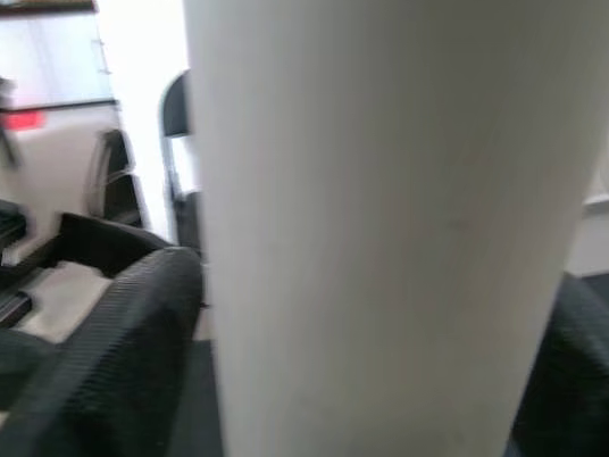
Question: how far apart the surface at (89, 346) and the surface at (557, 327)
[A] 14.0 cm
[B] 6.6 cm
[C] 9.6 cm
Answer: B

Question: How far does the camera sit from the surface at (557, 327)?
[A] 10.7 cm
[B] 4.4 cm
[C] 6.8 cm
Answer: C

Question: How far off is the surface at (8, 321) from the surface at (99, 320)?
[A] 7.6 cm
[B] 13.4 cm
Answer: B

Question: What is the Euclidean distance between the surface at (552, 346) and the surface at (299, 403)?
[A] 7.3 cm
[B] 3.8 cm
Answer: B

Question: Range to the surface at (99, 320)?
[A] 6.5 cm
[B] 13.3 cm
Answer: A

